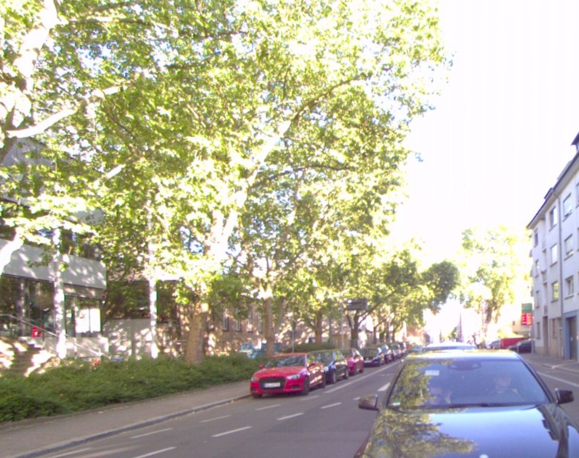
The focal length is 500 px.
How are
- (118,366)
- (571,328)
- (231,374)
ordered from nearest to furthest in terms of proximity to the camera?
1. (118,366)
2. (231,374)
3. (571,328)

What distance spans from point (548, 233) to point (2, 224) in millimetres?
36339

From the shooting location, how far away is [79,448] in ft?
32.7

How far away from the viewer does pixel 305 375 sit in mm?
16478

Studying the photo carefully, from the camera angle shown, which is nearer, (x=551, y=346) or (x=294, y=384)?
(x=294, y=384)

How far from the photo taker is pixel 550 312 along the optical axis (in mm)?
36170

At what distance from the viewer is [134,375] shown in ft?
55.2

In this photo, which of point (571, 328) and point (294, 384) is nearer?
point (294, 384)

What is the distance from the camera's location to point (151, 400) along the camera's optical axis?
1589 cm

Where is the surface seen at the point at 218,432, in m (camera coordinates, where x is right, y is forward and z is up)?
(-1.44, 10.62, -4.20)

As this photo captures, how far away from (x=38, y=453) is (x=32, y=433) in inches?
83.3

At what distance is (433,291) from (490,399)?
60489mm

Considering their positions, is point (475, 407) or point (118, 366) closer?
point (475, 407)

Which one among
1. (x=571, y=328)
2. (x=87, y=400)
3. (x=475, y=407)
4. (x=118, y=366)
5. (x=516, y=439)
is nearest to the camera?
(x=516, y=439)

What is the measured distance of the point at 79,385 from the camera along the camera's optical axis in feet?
46.8

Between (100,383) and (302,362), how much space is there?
6.28m

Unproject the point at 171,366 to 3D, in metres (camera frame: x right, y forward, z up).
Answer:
(-4.13, 19.95, -5.17)

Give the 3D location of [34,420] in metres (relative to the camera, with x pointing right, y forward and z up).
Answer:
(-5.25, 12.14, -4.23)

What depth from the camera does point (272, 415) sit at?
12514 millimetres

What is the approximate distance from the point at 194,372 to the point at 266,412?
5912 millimetres

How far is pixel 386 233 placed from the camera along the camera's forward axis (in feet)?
107

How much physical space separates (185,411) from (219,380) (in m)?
5.73

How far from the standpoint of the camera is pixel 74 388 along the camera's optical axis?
14.2m
